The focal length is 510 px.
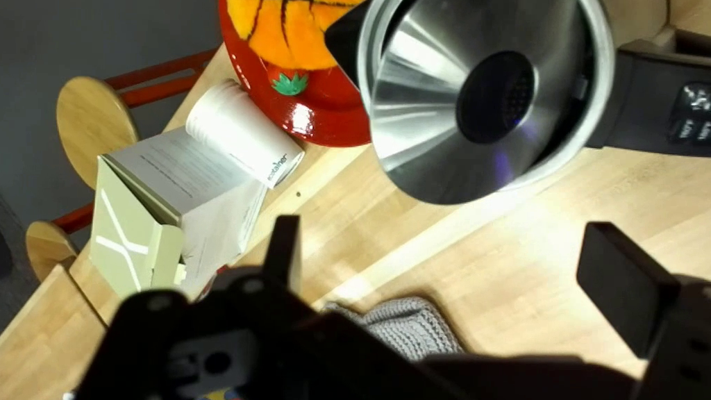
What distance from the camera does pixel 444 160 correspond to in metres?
0.21

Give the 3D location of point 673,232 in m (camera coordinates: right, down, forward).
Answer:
(0.261, 0.026, 0.424)

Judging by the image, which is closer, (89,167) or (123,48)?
(89,167)

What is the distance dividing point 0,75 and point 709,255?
340.5cm

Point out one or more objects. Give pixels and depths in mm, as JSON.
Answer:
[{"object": "tilted round steel lid", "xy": [430, 139], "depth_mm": 203}, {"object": "glossy red plate", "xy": [337, 112], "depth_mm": 526}, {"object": "cropped orange plush ball", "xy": [296, 28], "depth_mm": 408}]

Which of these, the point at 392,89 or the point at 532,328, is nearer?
the point at 392,89

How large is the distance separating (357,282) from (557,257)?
0.24m

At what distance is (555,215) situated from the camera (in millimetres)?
468

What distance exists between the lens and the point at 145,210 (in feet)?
1.62

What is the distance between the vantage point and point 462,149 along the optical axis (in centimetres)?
20.5

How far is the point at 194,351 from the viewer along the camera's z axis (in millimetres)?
106

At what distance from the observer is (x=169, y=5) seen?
1.96 meters

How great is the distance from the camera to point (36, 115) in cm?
276.4

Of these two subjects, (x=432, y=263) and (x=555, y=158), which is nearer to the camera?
(x=555, y=158)

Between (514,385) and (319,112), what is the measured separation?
463mm

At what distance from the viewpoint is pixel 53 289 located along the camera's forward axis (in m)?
1.07

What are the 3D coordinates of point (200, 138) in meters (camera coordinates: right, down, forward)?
(-0.171, -0.068, 0.556)

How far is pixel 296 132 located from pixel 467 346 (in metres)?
0.30
